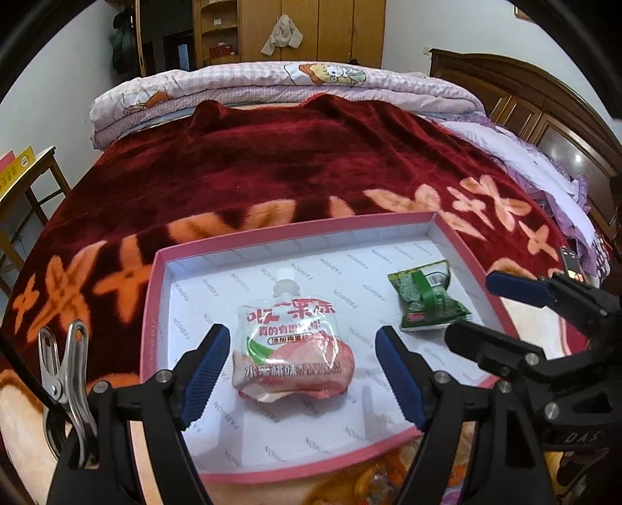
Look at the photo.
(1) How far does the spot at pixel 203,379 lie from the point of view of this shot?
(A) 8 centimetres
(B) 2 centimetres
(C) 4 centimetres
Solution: (A)
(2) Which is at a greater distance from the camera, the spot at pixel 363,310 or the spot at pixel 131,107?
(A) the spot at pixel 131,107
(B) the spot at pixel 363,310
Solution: (A)
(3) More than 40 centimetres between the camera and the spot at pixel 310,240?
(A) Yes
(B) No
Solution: (B)
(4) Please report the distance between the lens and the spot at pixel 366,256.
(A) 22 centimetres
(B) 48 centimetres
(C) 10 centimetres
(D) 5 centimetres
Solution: (A)
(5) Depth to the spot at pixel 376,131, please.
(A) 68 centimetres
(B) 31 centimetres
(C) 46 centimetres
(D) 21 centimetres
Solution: (C)
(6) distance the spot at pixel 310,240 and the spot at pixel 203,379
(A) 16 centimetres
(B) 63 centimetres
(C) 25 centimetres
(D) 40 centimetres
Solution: (A)
